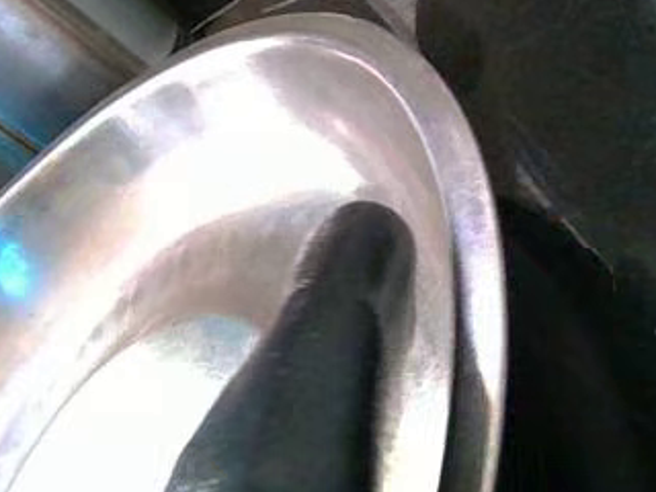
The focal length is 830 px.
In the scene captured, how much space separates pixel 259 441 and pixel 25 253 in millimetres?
176

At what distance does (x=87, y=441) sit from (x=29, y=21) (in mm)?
127

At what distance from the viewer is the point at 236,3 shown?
0.948ft

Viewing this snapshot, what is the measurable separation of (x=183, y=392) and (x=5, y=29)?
0.132m

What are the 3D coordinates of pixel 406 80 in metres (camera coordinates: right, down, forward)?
(0.012, -0.025, 0.122)

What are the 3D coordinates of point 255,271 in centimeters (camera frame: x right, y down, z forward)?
(-1.5, 0.5, 17.4)

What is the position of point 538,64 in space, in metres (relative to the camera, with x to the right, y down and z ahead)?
(0.041, -0.036, 0.155)

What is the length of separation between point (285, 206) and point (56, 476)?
3.18 inches

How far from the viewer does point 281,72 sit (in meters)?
0.164

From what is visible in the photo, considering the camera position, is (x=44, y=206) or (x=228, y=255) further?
(x=44, y=206)

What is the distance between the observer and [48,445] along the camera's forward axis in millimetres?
202

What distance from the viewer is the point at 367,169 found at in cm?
15.2

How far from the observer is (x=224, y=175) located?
190mm

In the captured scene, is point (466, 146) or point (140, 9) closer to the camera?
point (466, 146)

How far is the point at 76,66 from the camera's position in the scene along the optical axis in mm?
256

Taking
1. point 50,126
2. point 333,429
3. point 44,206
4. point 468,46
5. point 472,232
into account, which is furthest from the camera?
point 50,126

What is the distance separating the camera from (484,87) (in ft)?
0.534

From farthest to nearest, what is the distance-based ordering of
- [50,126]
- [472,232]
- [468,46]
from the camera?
[50,126] > [468,46] > [472,232]

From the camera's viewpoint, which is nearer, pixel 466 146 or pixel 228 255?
pixel 466 146

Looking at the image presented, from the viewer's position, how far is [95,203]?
0.716 ft

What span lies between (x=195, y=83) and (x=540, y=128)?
0.269ft

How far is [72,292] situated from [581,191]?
141mm

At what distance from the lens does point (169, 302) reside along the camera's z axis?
19.5 centimetres
